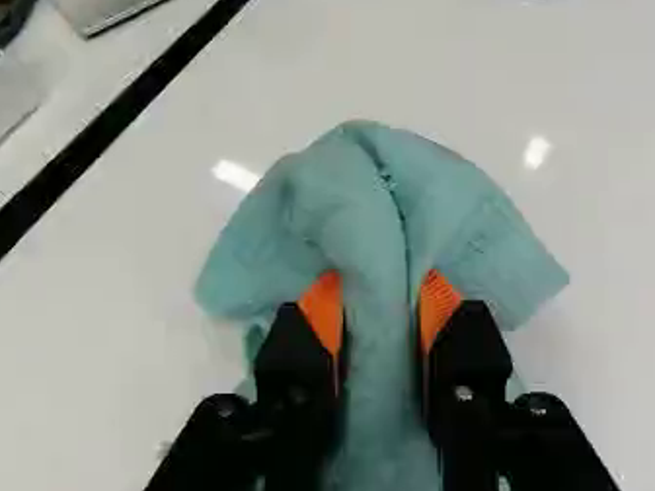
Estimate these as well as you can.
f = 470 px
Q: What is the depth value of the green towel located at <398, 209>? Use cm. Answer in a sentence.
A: From the lens, the green towel located at <398, 209> is about 16.2 centimeters away.
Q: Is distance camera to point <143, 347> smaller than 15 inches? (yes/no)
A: Yes.
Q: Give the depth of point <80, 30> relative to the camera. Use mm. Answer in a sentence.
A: The distance from the camera to point <80, 30> is 345 millimeters.
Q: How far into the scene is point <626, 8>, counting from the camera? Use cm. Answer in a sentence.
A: Seen from the camera, point <626, 8> lies at a depth of 32.2 centimeters.
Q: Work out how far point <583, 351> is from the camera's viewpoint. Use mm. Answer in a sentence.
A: The depth of point <583, 351> is 215 millimeters.
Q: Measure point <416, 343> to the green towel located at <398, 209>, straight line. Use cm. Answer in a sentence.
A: The distance separating point <416, 343> and the green towel located at <398, 209> is roughly 4.6 centimeters.
